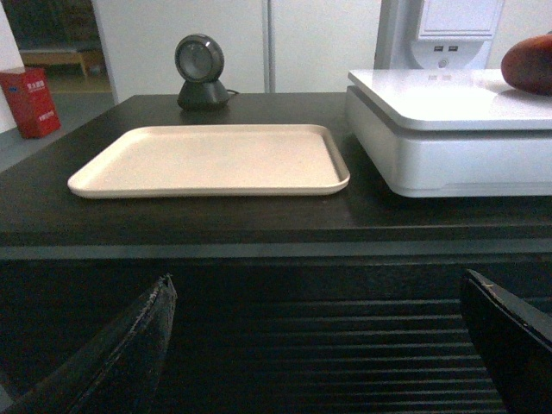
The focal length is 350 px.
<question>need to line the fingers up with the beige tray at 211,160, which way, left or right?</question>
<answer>It's left for the beige tray at 211,160.</answer>
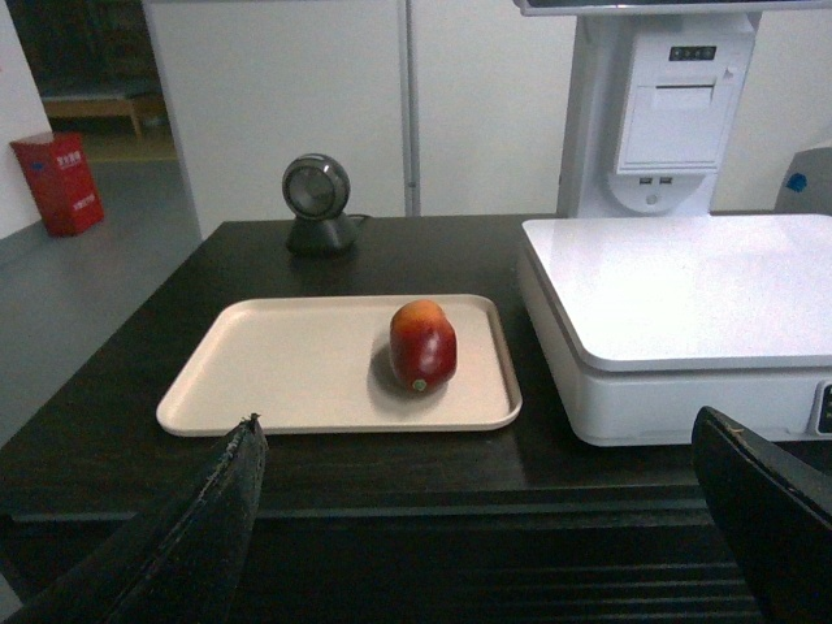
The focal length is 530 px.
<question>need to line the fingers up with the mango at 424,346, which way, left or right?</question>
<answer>It's left for the mango at 424,346.</answer>
